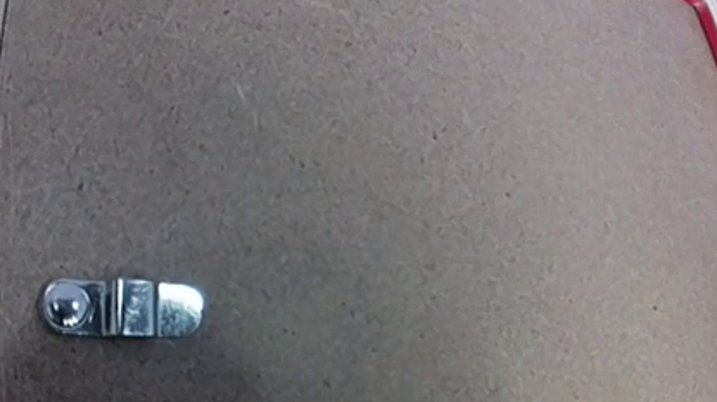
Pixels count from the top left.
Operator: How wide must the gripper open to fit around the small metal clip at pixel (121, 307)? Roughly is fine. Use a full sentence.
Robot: The small metal clip at pixel (121, 307) measures 1 centimetre across.
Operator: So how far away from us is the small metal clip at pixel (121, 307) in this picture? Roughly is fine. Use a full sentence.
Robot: The scene depth at the small metal clip at pixel (121, 307) is 10 centimetres.
